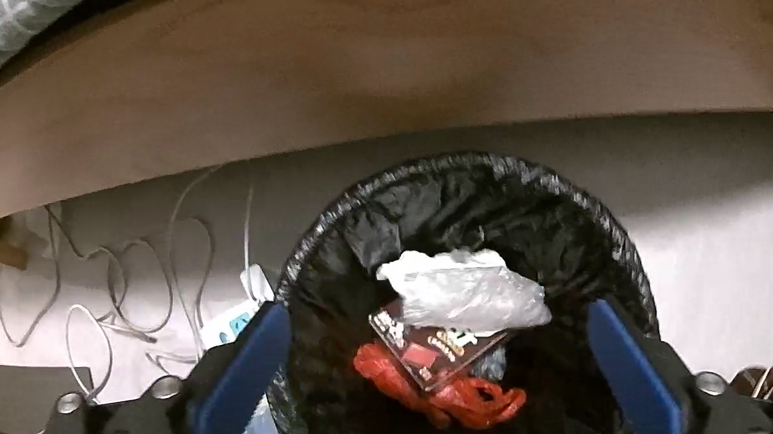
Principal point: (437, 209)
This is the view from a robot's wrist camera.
1. Using the camera axes x right, y up, z backward, what are the x, y, z coordinates of the red plastic bag scrap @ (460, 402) in cm?
(2.4, -20.2, -36.3)
